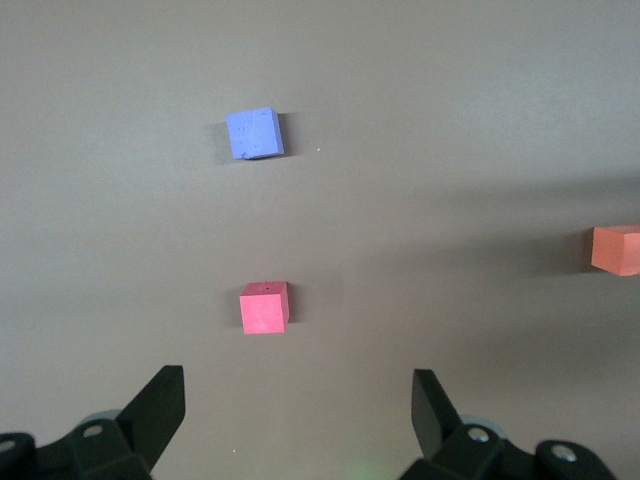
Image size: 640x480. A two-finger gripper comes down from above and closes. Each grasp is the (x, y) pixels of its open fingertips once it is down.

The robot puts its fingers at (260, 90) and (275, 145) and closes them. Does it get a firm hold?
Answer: No

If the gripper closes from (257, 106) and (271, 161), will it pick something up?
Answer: Yes

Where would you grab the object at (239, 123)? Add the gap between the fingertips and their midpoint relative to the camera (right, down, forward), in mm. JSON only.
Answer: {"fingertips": [[228, 139], [286, 131]], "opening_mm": 82, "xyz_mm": [-91, -150, 533]}

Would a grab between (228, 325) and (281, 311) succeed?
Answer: No

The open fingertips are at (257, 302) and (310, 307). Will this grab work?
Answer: No

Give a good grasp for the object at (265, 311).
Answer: [[239, 314], [294, 302]]

